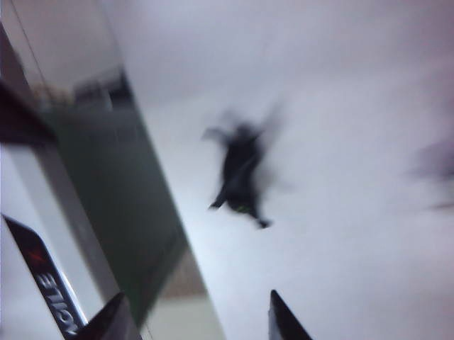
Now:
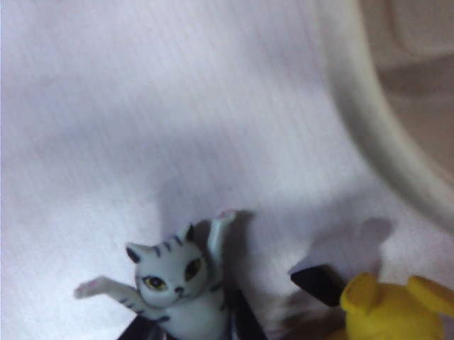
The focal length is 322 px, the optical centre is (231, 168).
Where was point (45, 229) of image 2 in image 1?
[402, 99]
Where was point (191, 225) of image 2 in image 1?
out of view
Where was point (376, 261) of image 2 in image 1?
out of view
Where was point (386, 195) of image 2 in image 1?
out of view
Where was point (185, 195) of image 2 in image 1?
out of view
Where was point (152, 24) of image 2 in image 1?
out of view
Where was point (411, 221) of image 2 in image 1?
out of view
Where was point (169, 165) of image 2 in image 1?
out of view
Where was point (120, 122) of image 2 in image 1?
out of view
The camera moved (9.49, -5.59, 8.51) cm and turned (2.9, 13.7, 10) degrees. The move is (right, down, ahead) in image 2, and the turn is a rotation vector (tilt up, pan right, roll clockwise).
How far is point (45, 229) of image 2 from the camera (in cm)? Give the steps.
Match in image 1: (402, 99)
Lens distortion: small
Without the rotation = (402, 99) rotated by (-2.9, -13.7, -10) degrees = (301, 101)
Parallax in x = 301 - 45 = 256 px
Pixels from centre = 301 - 231 = 70 px
Depth = (focal length · move right - pixels from centre · move ahead) / parallax = (322 · 9.49 - 70 · 8.51) / 256 = (3055.78 - 595.7) / 256 = 2460.08 / 256 = 9.6 cm
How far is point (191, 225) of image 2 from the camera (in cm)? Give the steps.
Match in image 1: out of view, so can't triangulate
Depth by eye ≈ 9.3 cm
